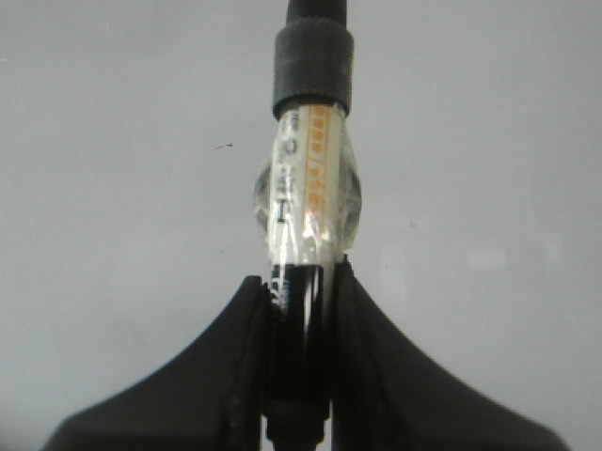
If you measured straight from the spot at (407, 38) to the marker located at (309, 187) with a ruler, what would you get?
~12.3 centimetres

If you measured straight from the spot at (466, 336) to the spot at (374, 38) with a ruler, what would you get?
~18.2 centimetres

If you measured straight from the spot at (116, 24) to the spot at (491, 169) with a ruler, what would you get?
~18.8 centimetres

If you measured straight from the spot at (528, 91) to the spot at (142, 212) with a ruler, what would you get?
~20.1 centimetres

